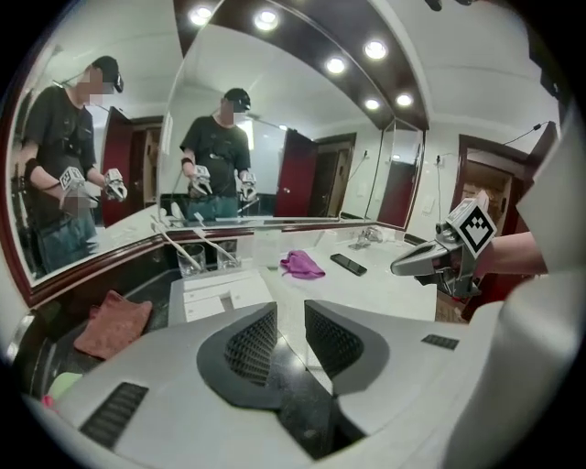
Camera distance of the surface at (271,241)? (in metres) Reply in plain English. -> The camera is 0.466 meters from the surface at (271,241).
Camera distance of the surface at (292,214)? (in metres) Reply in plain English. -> The camera is 2.163 meters from the surface at (292,214).
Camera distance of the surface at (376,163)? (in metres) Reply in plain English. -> The camera is 1.334 meters from the surface at (376,163).
